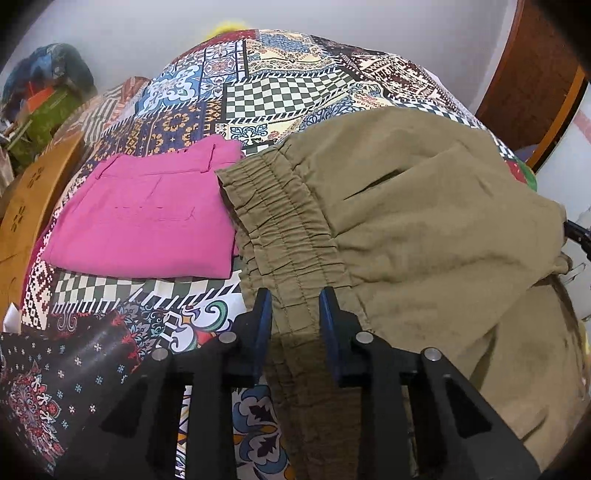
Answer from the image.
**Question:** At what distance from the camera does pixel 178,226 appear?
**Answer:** 6.3 inches.

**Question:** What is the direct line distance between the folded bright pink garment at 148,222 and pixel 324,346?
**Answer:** 6.5 inches.

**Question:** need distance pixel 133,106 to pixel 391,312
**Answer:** 19.9 inches.

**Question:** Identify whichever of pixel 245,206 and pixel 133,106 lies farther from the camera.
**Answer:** Pixel 133,106.

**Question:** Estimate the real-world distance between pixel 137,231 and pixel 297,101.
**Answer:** 11.3 inches.

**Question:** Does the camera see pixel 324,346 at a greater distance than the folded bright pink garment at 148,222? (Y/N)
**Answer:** N.

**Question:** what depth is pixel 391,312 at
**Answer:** 3.8 inches.

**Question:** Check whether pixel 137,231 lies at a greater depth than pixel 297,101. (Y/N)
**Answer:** N.

